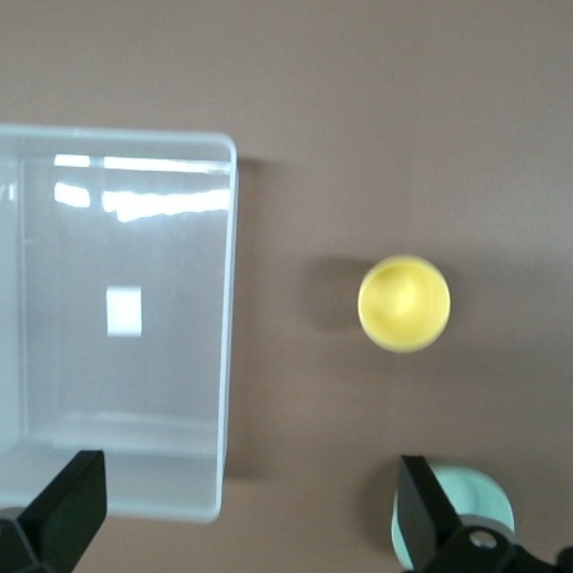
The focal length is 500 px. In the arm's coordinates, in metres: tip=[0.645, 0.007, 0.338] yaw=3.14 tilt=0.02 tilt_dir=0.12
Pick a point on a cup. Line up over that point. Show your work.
Cup: pixel (404, 303)
Where the gripper would land: (281, 325)
Error right in the picture ≈ 0.121 m
Error up in the picture ≈ 0.021 m
Picture right, in the arm's axes = (cos(yaw), sin(yaw)) = (cos(3.14), sin(3.14)) = (-1.000, 0.002)
Picture up, in the arm's axes = (-sin(yaw), cos(yaw)) = (-0.002, -1.000)
Move = error right · picture right + error up · picture up = 0.121 · (-1.000, 0.002) + 0.021 · (-0.002, -1.000) = (-0.121, -0.021) m
Goal = tip + move = (0.645, 0.007) + (-0.121, -0.021) = (0.524, -0.014) m
Length of the move = √((-0.121)² + (-0.021)²) = 0.123 m
Lined up to begin with (within 0.02 m)? 0.123 ≥ 0.02, so no
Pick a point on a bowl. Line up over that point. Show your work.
Bowl: pixel (486, 501)
Where the gripper would land: (281, 325)
Error right in the picture ≈ 0.207 m
Error up in the picture ≈ -0.186 m
Picture right, in the arm's axes = (cos(yaw), sin(yaw)) = (cos(3.14), sin(3.14)) = (-1.000, 0.002)
Picture up, in the arm's axes = (-sin(yaw), cos(yaw)) = (-0.002, -1.000)
Move = error right · picture right + error up · picture up = 0.207 · (-1.000, 0.002) + (-0.186) · (-0.002, -1.000) = (-0.207, 0.186) m
Goal = tip + move = (0.645, 0.007) + (-0.207, 0.186) = (0.438, 0.193) m
Length of the move = √((-0.207)² + 0.186²) = 0.278 m
Lined up to begin with (within 0.02 m)? 0.278 ≥ 0.02, so no
